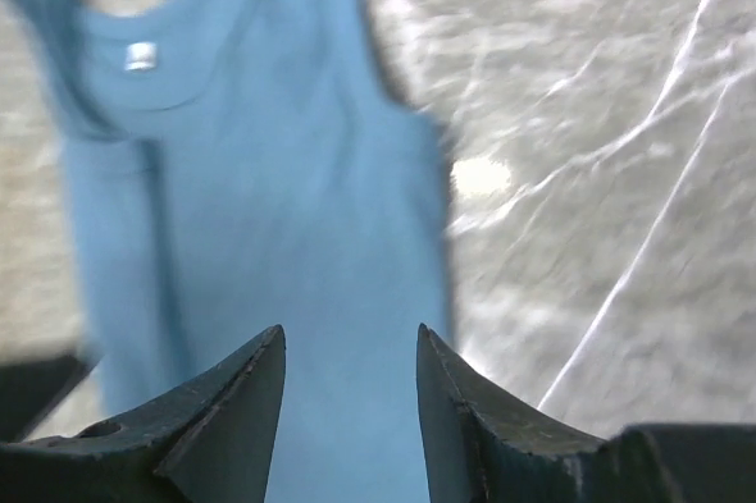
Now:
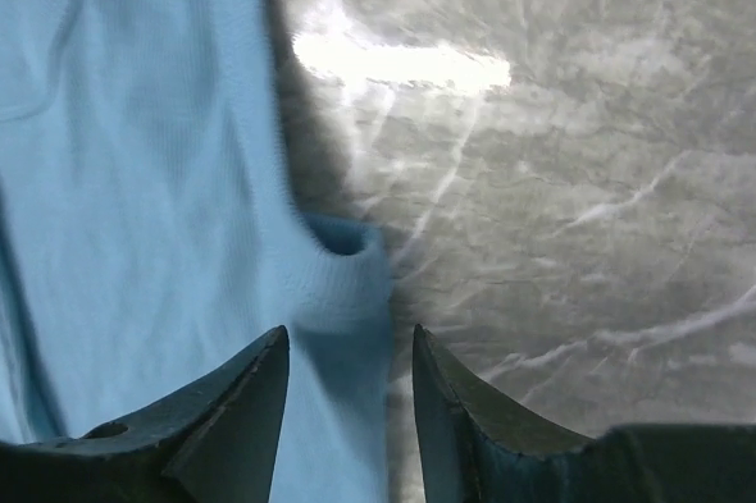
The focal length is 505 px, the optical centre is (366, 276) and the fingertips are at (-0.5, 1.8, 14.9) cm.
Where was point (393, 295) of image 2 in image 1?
[445, 163]
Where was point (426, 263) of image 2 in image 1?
[464, 138]
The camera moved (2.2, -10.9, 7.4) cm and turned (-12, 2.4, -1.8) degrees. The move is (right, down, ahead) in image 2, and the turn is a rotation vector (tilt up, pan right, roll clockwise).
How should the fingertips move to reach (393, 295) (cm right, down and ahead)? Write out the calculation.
In image 1: (445, 163)
Lens distortion: small
With the camera's turn undone = (445, 163) rotated by (12, -2.4, 1.8) degrees = (434, 48)
Parallax in y = 48 - 295 = -247 px
Pixels from centre = 48 - 276 = -228 px
Depth = (focal length * move down - pixels from centre * move ahead) / parallax = (505 * (-10.9) - (-228) * 7.4) / (-247) = (-5504.5 - (-1687.2)) / (-247) = -3817.3 / (-247) = 15.5 cm
Right of the camera = (x - centre x) * depth / focal length = (393 - 366) * 15.5 / 505 = 0.8 cm
Down from the camera = (y - centre y) * depth / focal length = (295 - 276) * 15.5 / 505 = 0.6 cm
Offset = (right, down, depth) - fingertips = (0.8, 0.6, 15.5) - (-0.5, 1.8, 14.9) = (1.3, -1.2, 0.6) cm
Is that point where the fingertips would close? maybe
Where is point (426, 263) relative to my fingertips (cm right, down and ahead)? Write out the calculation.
In image 1: (464, 138)
Lens distortion: small
With the camera's turn undone = (464, 138) rotated by (12, -2.4, 1.8) degrees = (456, 20)
Parallax in y = 20 - 263 = -243 px
Pixels from centre = 20 - 276 = -256 px
Depth = (focal length * move down - pixels from centre * move ahead) / parallax = (505 * (-10.9) - (-256) * 7.4) / (-243) = (-5504.5 - (-1894.4)) / (-243) = -3610.1 / (-243) = 14.9 cm
Right of the camera = (x - centre x) * depth / focal length = (426 - 366) * 14.9 / 505 = 1.8 cm
Down from the camera = (y - centre y) * depth / focal length = (263 - 276) * 14.9 / 505 = -0.4 cm
Offset = (right, down, depth) - fingertips = (1.8, -0.4, 14.9) - (-0.5, 1.8, 14.9) = (2.3, -2.2, 0.0) cm
Is that point where the fingertips would close? no
